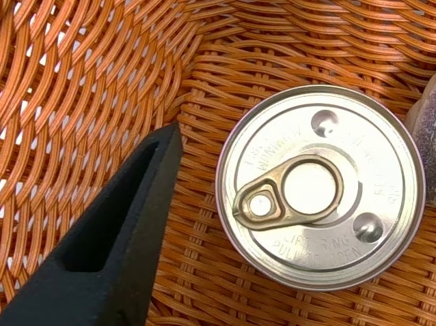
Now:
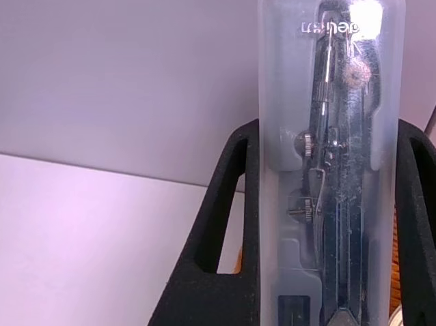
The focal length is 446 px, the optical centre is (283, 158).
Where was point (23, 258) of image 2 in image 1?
out of view
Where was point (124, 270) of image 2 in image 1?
out of view
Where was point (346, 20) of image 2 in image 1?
out of view
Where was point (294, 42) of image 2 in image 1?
out of view
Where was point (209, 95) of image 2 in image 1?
out of view
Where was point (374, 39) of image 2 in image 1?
out of view
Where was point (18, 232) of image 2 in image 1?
out of view
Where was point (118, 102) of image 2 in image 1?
out of view
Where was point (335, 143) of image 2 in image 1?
out of view
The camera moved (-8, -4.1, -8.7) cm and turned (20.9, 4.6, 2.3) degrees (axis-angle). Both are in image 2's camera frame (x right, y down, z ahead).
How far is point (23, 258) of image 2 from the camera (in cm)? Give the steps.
In image 1: out of view, so can't triangulate
Depth by eye ≈ 30.5 cm
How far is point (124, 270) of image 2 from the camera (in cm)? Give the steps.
In image 1: out of view, so can't triangulate
Depth by eye ≈ 30.0 cm
